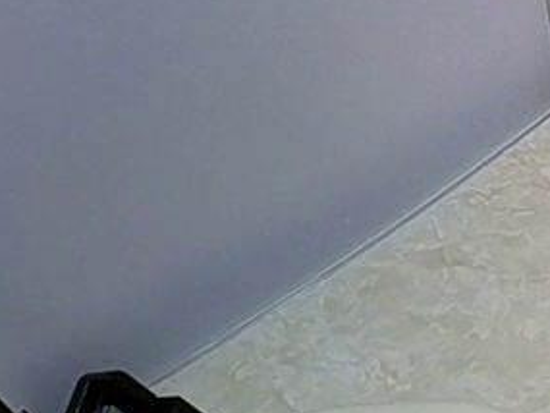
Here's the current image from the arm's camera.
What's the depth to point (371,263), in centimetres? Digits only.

61.8

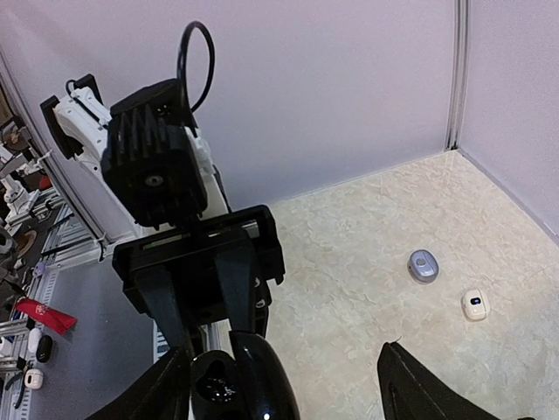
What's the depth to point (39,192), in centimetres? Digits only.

100.9

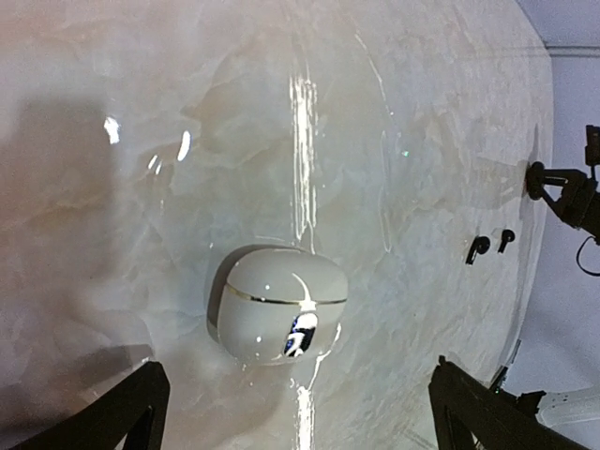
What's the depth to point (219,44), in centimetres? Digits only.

9.7

